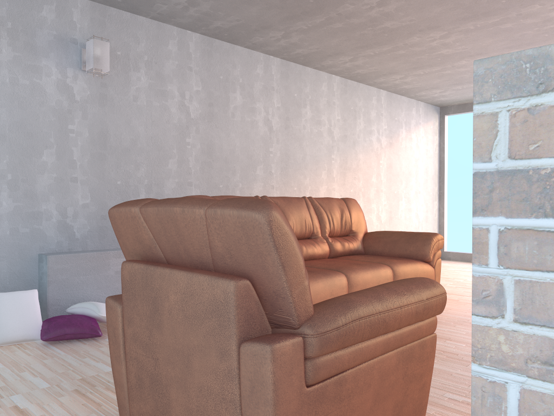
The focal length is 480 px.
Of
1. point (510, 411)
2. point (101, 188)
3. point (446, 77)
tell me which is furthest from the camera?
point (446, 77)

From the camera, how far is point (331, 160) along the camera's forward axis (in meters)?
5.83

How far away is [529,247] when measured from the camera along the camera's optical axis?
1.56 ft

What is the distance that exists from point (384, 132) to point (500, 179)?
6.36 metres

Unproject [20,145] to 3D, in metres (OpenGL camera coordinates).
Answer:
(-1.81, 0.44, -3.38)

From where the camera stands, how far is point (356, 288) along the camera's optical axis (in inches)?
128

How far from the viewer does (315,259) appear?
3.84 meters

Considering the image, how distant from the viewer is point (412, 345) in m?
1.68

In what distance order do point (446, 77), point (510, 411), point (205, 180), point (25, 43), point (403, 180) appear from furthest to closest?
point (403, 180), point (446, 77), point (205, 180), point (25, 43), point (510, 411)

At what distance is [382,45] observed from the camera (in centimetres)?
476

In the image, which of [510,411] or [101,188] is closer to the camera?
[510,411]

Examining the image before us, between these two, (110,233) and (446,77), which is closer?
(110,233)

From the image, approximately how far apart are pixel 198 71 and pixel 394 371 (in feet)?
11.7

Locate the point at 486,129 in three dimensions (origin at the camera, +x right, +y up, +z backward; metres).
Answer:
(0.22, 0.08, -0.51)

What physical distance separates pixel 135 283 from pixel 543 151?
140 cm

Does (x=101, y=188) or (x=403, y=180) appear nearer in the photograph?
(x=101, y=188)

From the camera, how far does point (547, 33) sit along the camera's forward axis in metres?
4.41

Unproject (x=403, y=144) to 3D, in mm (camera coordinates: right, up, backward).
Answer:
(1844, 928, -7003)

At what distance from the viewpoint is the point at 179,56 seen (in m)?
4.29

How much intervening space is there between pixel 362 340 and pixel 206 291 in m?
0.48

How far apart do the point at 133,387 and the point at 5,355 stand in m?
1.62

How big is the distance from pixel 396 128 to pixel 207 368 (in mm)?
6039

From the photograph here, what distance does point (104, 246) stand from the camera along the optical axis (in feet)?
12.5
